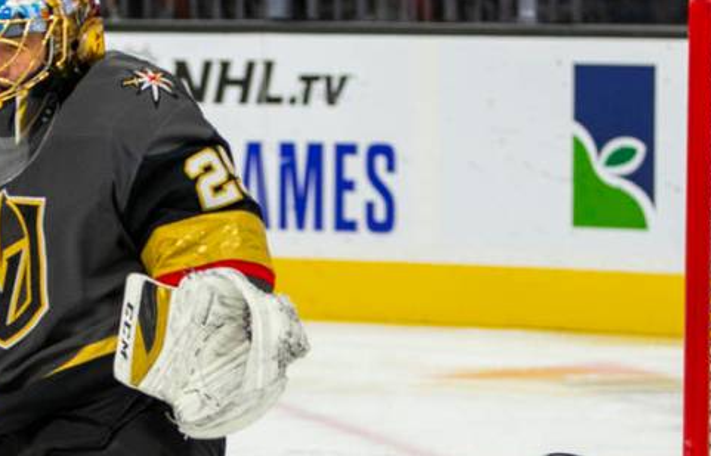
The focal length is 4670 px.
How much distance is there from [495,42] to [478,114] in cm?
23

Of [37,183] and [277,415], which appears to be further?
[277,415]

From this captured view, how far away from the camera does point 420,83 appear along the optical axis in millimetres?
14349

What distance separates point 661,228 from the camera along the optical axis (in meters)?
13.8

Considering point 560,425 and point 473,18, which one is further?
point 473,18

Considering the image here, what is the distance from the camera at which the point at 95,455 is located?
6.45m

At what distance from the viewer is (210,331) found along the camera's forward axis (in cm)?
616

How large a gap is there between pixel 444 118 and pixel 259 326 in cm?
820

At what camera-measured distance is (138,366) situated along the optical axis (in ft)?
20.2

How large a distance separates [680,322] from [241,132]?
5.17 feet

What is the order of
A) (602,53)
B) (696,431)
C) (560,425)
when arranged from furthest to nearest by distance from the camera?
(602,53)
(560,425)
(696,431)

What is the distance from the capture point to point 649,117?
13823mm

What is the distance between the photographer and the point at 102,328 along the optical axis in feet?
21.1

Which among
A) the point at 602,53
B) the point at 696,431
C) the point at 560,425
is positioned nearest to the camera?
the point at 696,431

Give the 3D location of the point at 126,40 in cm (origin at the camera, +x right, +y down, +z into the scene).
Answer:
(-72, -59, 1477)

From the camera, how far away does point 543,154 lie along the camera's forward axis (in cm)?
1412

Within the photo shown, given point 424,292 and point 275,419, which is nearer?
point 275,419

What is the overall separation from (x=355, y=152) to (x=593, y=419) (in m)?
3.33

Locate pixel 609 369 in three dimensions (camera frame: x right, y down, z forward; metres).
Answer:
(0.69, 0.39, 12.73)

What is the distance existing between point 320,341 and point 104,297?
7.30 metres

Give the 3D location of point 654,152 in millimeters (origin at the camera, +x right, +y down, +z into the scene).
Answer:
(883, -223, 13821)

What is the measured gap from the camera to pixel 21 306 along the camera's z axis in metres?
6.46

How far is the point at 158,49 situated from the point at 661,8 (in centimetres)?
163
